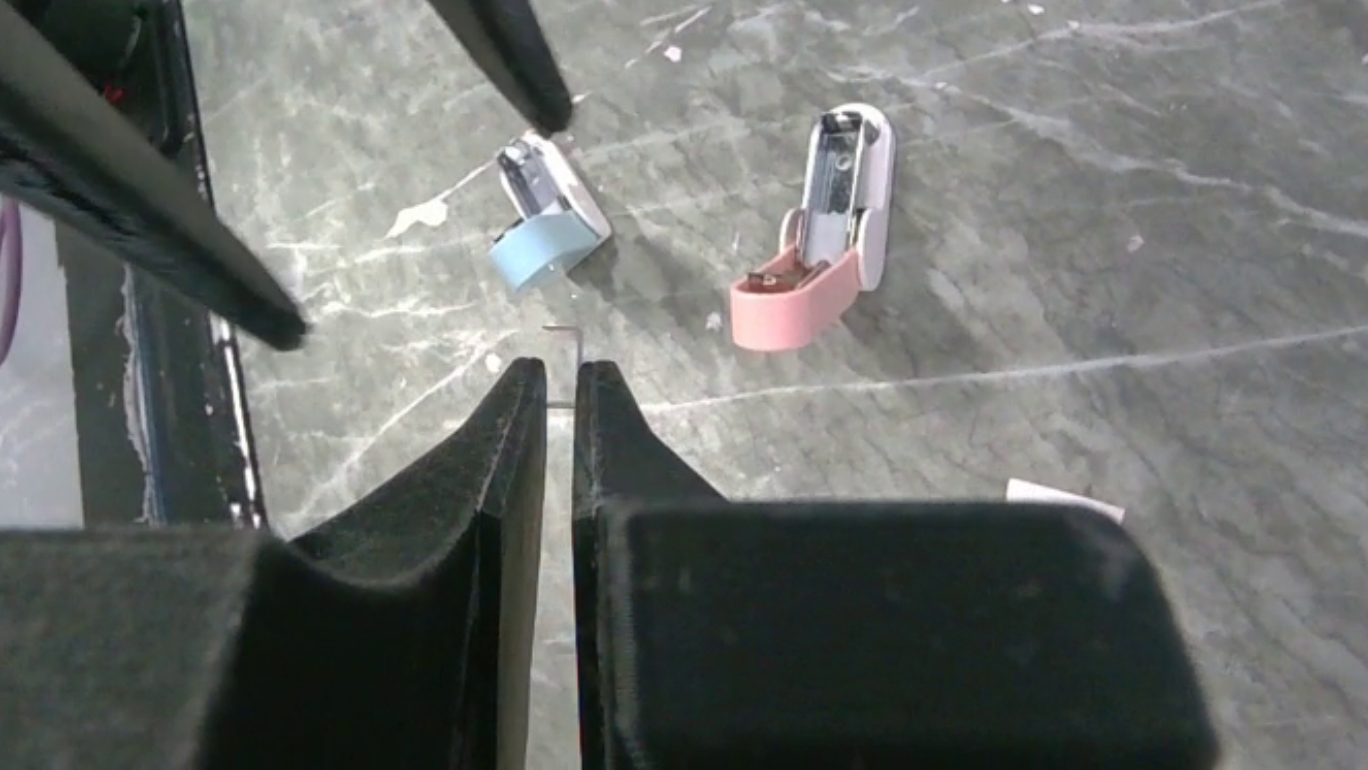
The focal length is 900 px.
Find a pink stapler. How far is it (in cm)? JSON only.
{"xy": [805, 285], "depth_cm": 24.0}
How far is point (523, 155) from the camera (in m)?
0.36
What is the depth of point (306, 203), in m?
0.44
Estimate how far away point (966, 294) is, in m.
0.28
